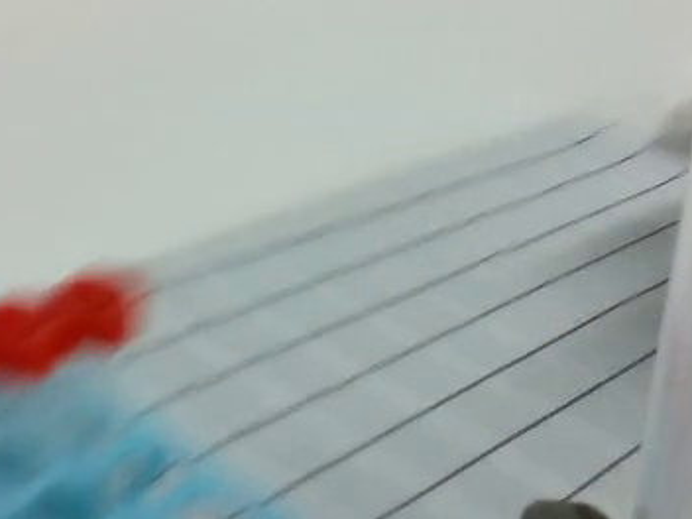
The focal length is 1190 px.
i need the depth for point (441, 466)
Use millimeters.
The camera is 529 mm from point (441, 466).

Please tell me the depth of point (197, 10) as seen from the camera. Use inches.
It's about 24 in away.

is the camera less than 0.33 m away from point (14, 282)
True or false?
false

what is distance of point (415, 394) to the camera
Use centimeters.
58 cm from the camera.

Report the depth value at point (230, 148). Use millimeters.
I'd say 686 mm.

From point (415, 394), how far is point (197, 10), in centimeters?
My estimate is 23 cm.

